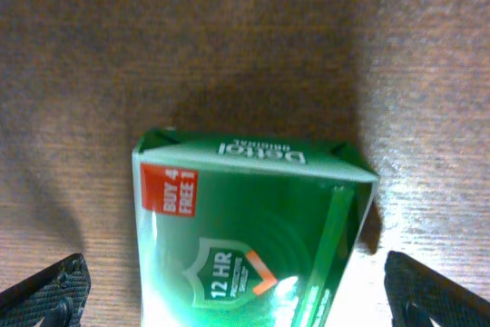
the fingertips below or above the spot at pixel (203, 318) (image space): Above.
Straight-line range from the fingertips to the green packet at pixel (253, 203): 1.6 inches.
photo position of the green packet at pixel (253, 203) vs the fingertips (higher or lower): Higher.
